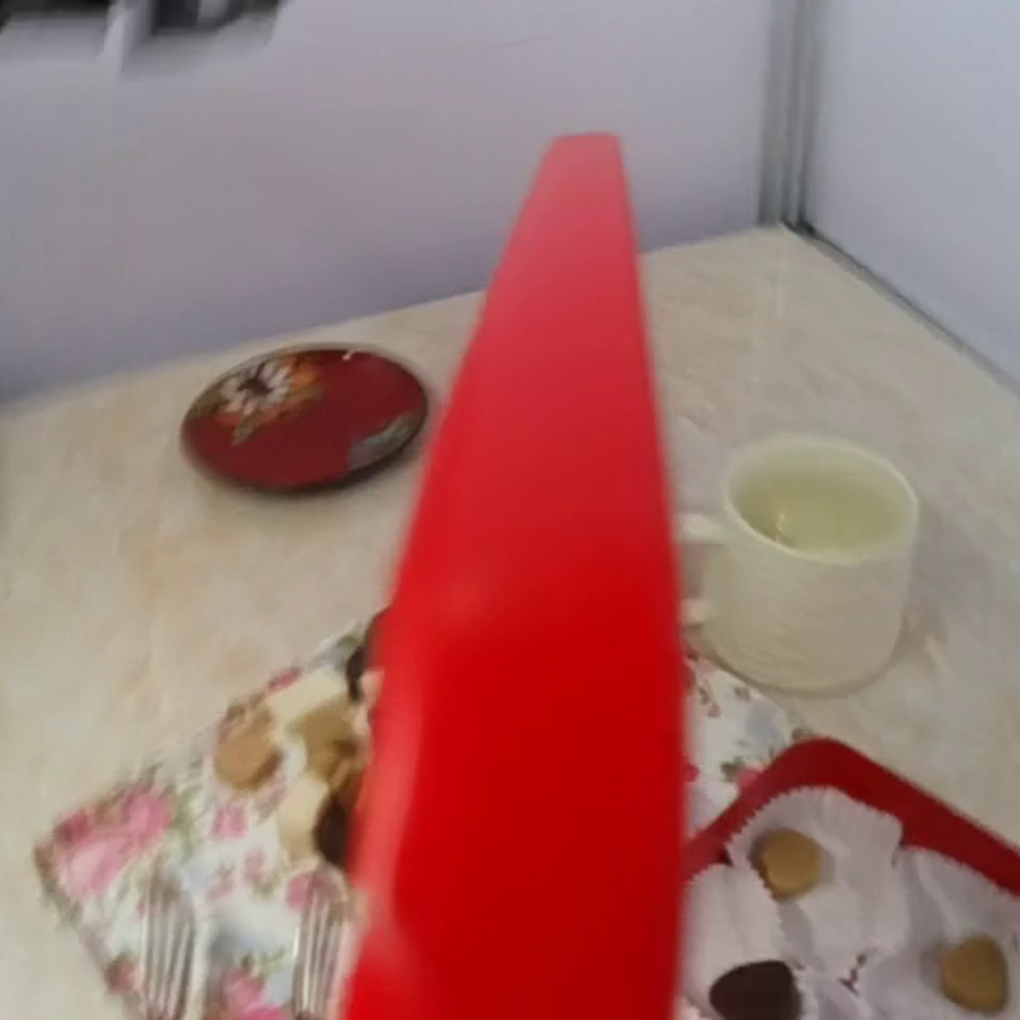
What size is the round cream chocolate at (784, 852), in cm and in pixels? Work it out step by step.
Real size: about 2.7 cm
Endpoints: (772, 832), (807, 890)
Apparent size = sqrt((807 - 772)^2 + (890 - 832)^2) = 68 px
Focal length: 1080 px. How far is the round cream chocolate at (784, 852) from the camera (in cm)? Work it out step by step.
Distance from the camera = focal length * real size / apparent size = 1080 * 2.7 / 68 = 42.9 cm
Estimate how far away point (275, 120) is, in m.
0.74
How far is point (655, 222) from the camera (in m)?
0.91
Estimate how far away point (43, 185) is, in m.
0.71
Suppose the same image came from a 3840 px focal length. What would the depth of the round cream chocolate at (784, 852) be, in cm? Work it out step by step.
Distance from the camera = focal length * real size / apparent size = 3840 * 2.7 / 68 = 152.5 cm
